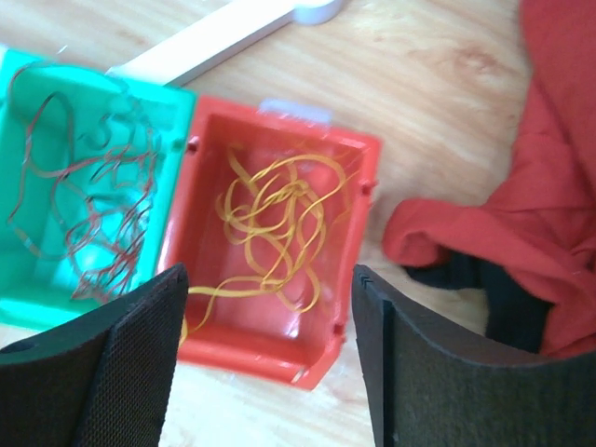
| measured depth of the surface at 377,346 (m) | 0.108 |
| depth reading for the surface at 458,262 (m) | 0.274 |
| the surface at 278,316 z distance from camera (m) | 0.320 |
| farther from lens, the surface at 250,320 or the surface at 401,352 | surface at 250,320 |
